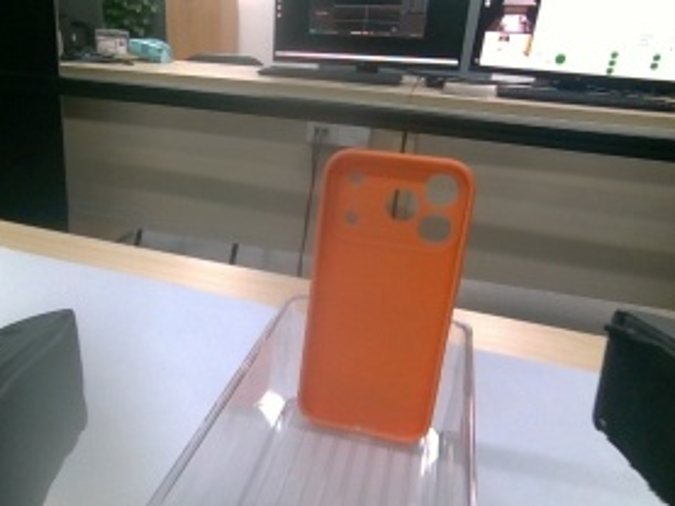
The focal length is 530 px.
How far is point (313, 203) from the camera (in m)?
1.544
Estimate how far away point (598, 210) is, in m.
1.368
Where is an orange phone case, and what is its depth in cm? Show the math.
Position in the image: (398, 198)
Edge pixels: (364, 431), (403, 154)
Size in pixels = √((403 − 364)² + (431 − 154)²) = 280 px
True size ≈ 15.3 cm
Depth = focal length × true size / size in pixels = 530 × 15.3 / 280 = 29.0 cm
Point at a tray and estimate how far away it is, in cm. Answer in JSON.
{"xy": [293, 502], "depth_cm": 25.7}
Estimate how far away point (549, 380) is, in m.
0.362
